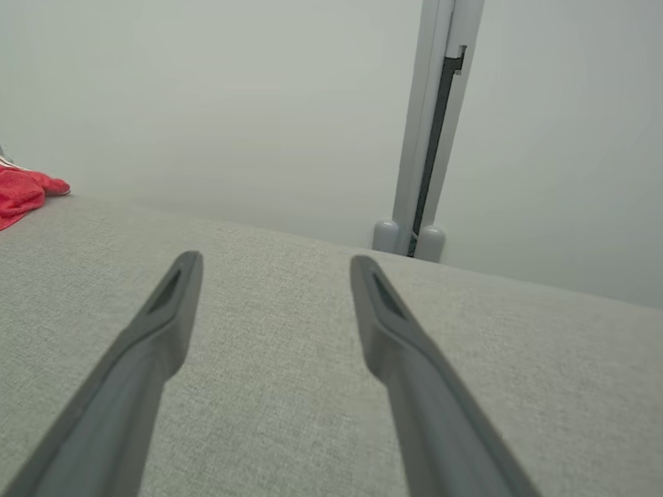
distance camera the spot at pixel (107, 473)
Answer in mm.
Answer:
~51 mm.
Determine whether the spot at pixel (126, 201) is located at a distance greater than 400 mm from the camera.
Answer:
Yes.
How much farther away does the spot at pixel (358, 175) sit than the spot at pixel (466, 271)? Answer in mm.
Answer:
~235 mm.
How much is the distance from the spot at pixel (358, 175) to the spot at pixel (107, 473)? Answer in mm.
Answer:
~571 mm.
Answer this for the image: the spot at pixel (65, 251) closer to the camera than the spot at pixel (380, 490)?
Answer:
No.
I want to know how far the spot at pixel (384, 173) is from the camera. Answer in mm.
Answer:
~584 mm.
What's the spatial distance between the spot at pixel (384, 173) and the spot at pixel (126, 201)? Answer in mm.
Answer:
~583 mm.
